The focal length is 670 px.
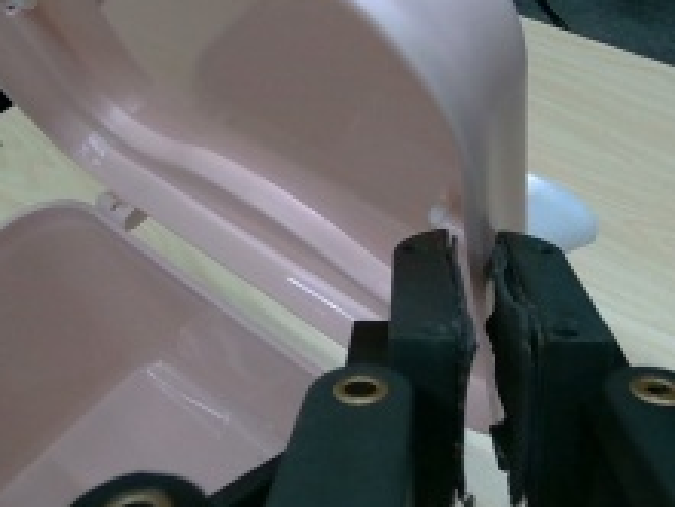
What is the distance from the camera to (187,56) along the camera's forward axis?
196 mm

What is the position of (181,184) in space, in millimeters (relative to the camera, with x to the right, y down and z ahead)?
(-53, -24, 238)

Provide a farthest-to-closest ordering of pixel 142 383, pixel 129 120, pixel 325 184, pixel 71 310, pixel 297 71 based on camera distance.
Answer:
pixel 142 383 → pixel 71 310 → pixel 129 120 → pixel 325 184 → pixel 297 71

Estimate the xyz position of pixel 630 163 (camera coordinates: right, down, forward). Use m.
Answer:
(0.199, -0.061, 0.430)

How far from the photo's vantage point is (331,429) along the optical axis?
0.064 meters

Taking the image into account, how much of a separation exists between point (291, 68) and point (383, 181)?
3.6cm

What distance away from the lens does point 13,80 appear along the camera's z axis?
0.237m

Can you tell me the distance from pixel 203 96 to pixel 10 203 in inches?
13.07

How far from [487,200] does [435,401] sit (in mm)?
36

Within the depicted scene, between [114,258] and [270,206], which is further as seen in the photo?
[114,258]

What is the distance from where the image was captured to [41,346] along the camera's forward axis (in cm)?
32.4

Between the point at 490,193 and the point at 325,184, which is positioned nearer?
the point at 490,193

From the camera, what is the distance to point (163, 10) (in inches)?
7.32

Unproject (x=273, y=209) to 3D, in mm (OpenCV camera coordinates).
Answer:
(-19, -14, 213)

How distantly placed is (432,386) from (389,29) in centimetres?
4.4

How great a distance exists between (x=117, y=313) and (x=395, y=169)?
0.221m

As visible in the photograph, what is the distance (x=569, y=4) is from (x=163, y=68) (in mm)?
1681

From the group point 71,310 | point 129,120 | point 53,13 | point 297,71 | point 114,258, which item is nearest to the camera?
point 297,71

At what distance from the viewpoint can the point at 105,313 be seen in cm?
34.0

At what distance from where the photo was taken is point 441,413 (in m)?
0.076

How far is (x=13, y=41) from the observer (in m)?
0.224

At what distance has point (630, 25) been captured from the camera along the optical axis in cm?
155.2
